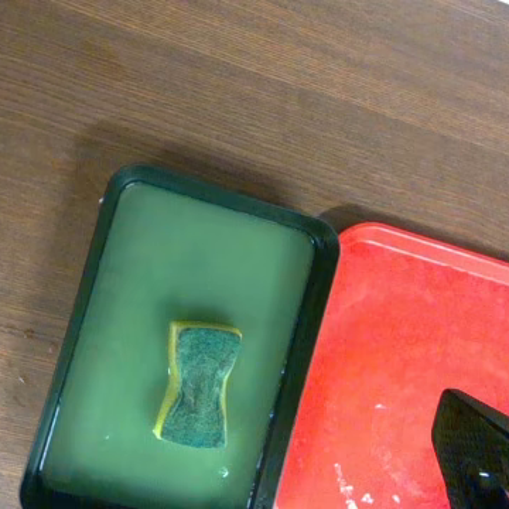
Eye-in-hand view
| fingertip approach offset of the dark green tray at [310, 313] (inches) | 10 |
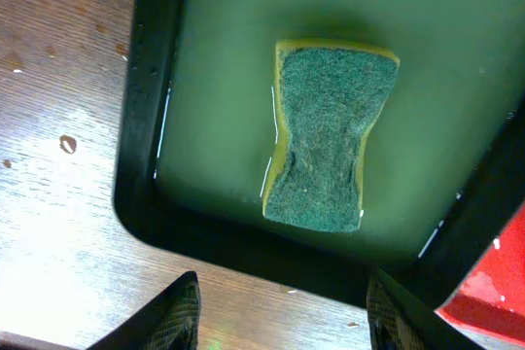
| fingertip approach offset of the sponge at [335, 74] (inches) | 3 |
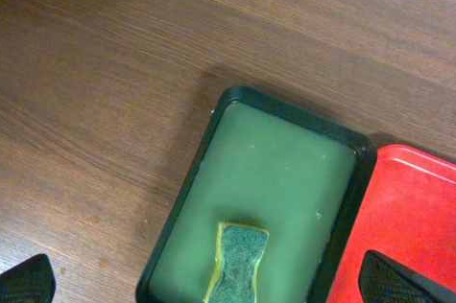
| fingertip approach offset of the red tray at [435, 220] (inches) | 9 |
